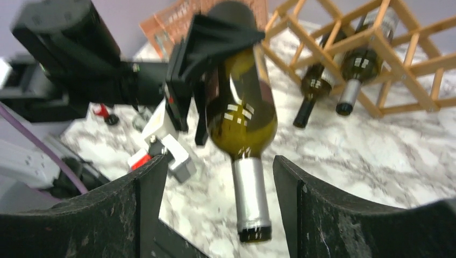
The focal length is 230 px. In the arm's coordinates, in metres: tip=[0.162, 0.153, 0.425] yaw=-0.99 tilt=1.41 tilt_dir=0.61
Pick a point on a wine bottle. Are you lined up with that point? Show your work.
Wine bottle: pixel (241, 115)
Going straight down, the gripper lands at: (238, 188)
Gap right in the picture ≈ 0.008 m
Gap up in the picture ≈ 0.064 m
Picture right, in the arm's axes = (cos(yaw), sin(yaw)) = (cos(-0.99), sin(-0.99)) = (0.549, -0.836)
Picture up, in the arm's axes = (-sin(yaw), cos(yaw)) = (0.836, 0.549)
Move = gap right × picture right + gap up × picture up = 0.008 × (0.549, -0.836) + 0.064 × (0.836, 0.549) = (0.058, 0.028) m
New position = tip + move = (0.162, 0.153) + (0.058, 0.028) = (0.220, 0.181) m
Length of the move = √(0.058² + 0.028²) = 0.064 m
Lined up (within 0.02 m)? 0.064 ≥ 0.02, so no
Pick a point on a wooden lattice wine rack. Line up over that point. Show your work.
Wooden lattice wine rack: pixel (404, 72)
Going straight down, the gripper lands at: (238, 188)
Gap right in the picture ≈ 0.286 m
Gap up in the picture ≈ 0.246 m
Picture right, in the arm's axes = (cos(yaw), sin(yaw)) = (cos(-0.99), sin(-0.99)) = (0.549, -0.836)
Picture up, in the arm's axes = (-sin(yaw), cos(yaw)) = (0.836, 0.549)
Move = gap right × picture right + gap up × picture up = 0.286 × (0.549, -0.836) + 0.246 × (0.836, 0.549) = (0.363, -0.104) m
New position = tip + move = (0.162, 0.153) + (0.363, -0.104) = (0.525, 0.049) m
Length of the move = √(0.363² + (-0.104)²) = 0.378 m
Already lined up (within 0.02 m)? 0.378 ≥ 0.02, so no
